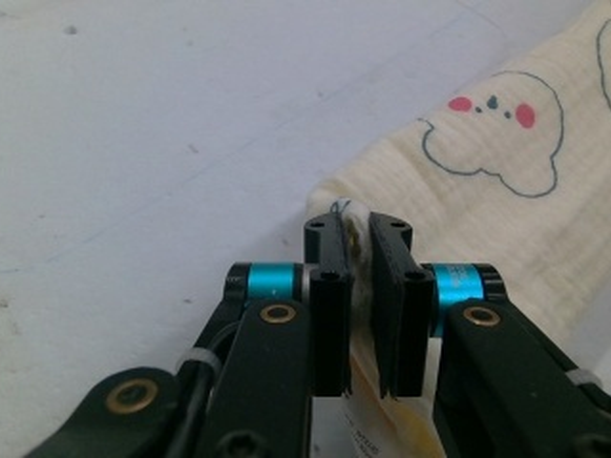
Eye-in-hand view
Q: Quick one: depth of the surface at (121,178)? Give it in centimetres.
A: Relative to the camera, the surface at (121,178) sits at a depth of 15.9 cm.
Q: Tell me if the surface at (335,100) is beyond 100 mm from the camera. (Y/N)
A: Y.
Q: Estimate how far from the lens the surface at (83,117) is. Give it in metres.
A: Along the camera's viewing axis, the surface at (83,117) is 0.174 m out.
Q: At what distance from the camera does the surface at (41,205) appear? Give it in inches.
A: The distance between the lens and the surface at (41,205) is 5.9 in.
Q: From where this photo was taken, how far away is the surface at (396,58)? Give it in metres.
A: Looking through the camera, the surface at (396,58) is about 0.216 m away.
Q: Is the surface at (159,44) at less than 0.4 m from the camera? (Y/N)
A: Y.
